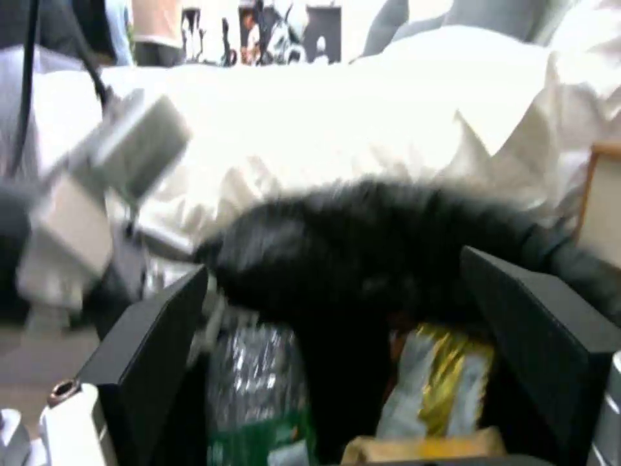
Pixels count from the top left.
In this picture, how far from the camera is the spot at pixel [4, 293]?
Approx. 0.135 m
Estimate depth: the spot at pixel [558, 218].
Approx. 0.693 m
how far away is the spot at pixel [416, 105] from the camera in this shot
Approx. 0.616 m
What distance is the spot at pixel [584, 87] from the camera at?
Approx. 0.700 m
Camera distance of the spot at pixel [509, 85]?
Approx. 0.531 m
From the camera's point of view, which is nearer: the spot at pixel [469, 387] or the spot at pixel [74, 260]?
The spot at pixel [74, 260]
